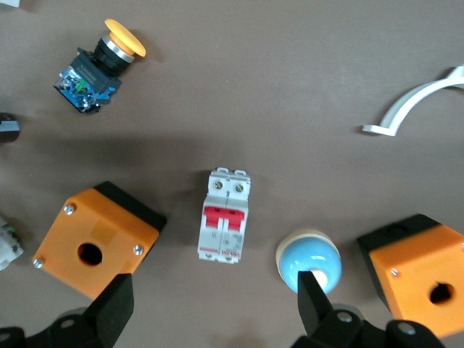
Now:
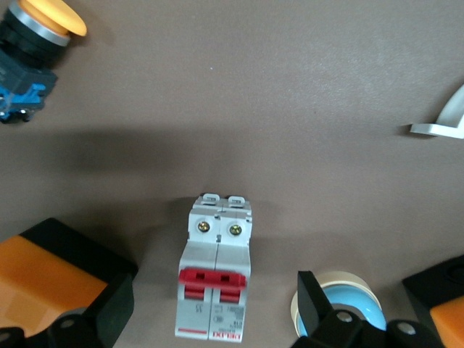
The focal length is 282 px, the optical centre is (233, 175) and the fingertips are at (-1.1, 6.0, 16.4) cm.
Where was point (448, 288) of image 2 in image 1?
[385, 240]
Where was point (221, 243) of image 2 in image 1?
[229, 197]
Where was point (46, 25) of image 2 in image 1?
[122, 49]
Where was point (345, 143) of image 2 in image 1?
[317, 136]
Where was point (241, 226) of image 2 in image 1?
[243, 186]
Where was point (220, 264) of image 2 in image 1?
[229, 205]
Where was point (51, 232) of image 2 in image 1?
[111, 189]
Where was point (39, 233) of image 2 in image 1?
[104, 188]
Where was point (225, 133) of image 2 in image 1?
[234, 126]
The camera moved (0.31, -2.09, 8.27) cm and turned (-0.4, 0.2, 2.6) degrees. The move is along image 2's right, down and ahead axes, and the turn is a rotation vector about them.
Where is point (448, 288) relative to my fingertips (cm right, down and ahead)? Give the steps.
Match in image 1: (385, 240)
Lens distortion: small
With the camera's turn undone = (385, 240) rotated by (0.4, -0.2, -2.6) degrees = (386, 231)
Parallax in x = 386 - 448 = -62 px
Pixels from centre = 386 - 233 = 153 px
Depth = (focal length * move right - pixels from centre * move ahead) / parallax = (282 * 0.31 - 153 * 8.27) / (-62) = (87.42 - 1265.31) / (-62) = -1177.89 / (-62) = 19.0 cm
Right of the camera: about 14.7 cm
Down from the camera: about 7.7 cm
From the fingertips = (right, down, depth) - fingertips = (14.7, 7.7, 19.0) - (-1.1, 6.0, 16.4) = (15.8, 1.7, 2.6) cm
Would the fingertips close on that exact spot? no
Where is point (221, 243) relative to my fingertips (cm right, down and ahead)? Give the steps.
Match in image 1: (229, 197)
Lens distortion: small
With the camera's turn undone = (229, 197) rotated by (0.4, -0.2, -2.6) degrees = (229, 195)
Parallax in y = 195 - 243 = -48 px
Pixels from centre = 195 - 175 = 20 px
Depth = (focal length * move down - pixels from centre * move ahead) / parallax = (282 * (-2.09) - 20 * 8.27) / (-48) = (-589.38 - 165.4) / (-48) = -754.78 / (-48) = 15.7 cm
Right of the camera = (x - centre x) * depth / focal length = (221 - 233) * 15.7 / 282 = -0.7 cm
Down from the camera = (y - centre y) * depth / focal length = (243 - 175) * 15.7 / 282 = 3.8 cm
From the fingertips = (right, down, depth) - fingertips = (-0.7, 3.8, 15.7) - (-1.1, 6.0, 16.4) = (0.4, -2.2, -0.7) cm
Would the fingertips close on that exact spot? no
